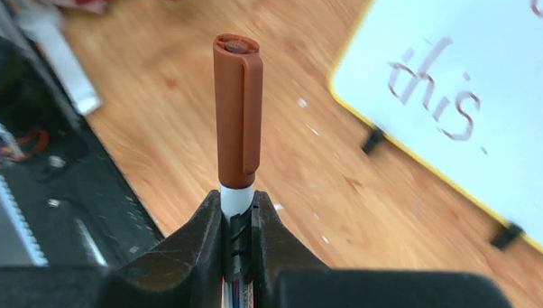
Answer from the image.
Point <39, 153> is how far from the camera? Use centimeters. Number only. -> 47.3
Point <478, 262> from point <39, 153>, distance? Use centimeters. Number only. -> 51.8
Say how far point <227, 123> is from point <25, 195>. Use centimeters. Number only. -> 46.4
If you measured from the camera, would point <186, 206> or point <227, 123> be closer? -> point <227, 123>
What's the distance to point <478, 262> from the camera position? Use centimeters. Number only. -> 40.0
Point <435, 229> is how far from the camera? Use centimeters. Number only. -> 41.4
